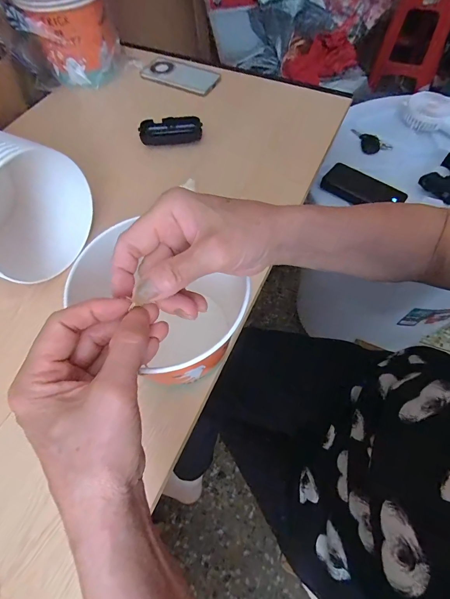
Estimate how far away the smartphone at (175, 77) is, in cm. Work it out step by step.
Edge pixels: (145, 66), (215, 86)
True size parallel to the image plane ~ 15.7 cm
Apparent size = sqrt((215 - 145)**2 + (86 - 66)**2) = 73 px
Focal length ~ 310 px
Depth = focal length * true size / apparent size = 310 * 15.7 / 73 = 66.7 cm
